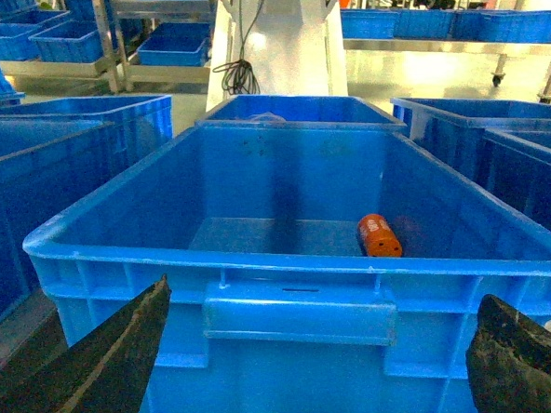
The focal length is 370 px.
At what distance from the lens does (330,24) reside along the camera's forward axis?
1.306 m

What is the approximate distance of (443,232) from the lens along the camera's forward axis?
0.362 metres

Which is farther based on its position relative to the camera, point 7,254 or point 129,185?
point 7,254

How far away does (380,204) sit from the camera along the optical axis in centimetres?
60.9

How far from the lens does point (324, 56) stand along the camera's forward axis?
1.219 m

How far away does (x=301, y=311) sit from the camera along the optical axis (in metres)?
0.199

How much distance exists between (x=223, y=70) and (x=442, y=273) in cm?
115.1

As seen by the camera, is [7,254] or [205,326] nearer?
[205,326]

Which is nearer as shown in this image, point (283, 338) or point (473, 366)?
point (473, 366)

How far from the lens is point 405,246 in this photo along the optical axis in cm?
48.4

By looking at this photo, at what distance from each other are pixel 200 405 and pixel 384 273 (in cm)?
15.5

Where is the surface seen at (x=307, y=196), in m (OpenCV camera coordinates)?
(0.053, -0.016, 0.622)

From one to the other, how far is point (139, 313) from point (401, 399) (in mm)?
216

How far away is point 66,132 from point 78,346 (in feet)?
2.174

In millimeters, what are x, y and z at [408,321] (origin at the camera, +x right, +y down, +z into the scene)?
(77, 67, 215)

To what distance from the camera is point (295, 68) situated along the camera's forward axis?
1.223 metres

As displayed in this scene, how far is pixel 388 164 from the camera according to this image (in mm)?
577

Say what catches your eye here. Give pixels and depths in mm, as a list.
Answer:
- small orange-red stubby plastic cap [379, 236]: 499 mm
- deep blue ribbed plastic crate [296, 267]: 192 mm
